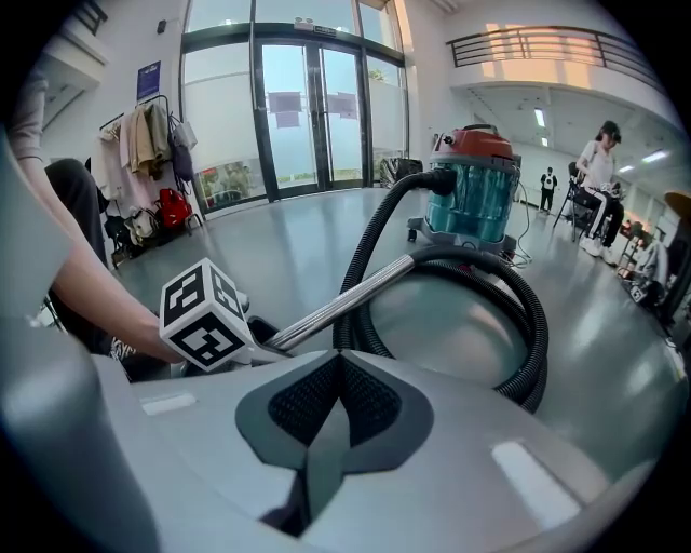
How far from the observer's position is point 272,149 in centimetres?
178.9

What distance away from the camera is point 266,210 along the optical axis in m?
1.629

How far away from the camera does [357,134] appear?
217.0 cm

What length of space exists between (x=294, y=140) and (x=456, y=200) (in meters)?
2.357

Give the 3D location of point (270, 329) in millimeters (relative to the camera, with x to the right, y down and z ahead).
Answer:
(-119, 100, 249)

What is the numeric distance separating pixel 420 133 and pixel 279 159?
253.5 centimetres

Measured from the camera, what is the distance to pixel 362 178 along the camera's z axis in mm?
2586

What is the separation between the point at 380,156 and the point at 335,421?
131.11 inches

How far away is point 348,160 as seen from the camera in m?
2.323

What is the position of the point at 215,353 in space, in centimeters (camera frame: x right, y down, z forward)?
(-12.3, 8.2, 12.4)

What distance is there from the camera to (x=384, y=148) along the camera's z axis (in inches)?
97.99

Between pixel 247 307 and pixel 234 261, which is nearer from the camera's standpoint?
pixel 247 307

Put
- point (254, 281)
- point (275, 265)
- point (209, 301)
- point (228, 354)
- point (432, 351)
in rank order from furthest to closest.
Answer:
point (275, 265) > point (254, 281) > point (432, 351) > point (228, 354) > point (209, 301)

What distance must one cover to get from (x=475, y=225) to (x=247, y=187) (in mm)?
2448

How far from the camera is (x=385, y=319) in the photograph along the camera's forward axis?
1.138 feet

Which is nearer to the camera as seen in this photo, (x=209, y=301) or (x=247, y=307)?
(x=209, y=301)

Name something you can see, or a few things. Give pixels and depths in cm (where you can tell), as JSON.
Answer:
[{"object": "hose", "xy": [530, 325]}, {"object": "vacuum cleaner", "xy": [470, 190], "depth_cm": 37.5}, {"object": "wand", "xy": [352, 301], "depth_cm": 27.9}]

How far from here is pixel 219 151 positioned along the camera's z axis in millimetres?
1490
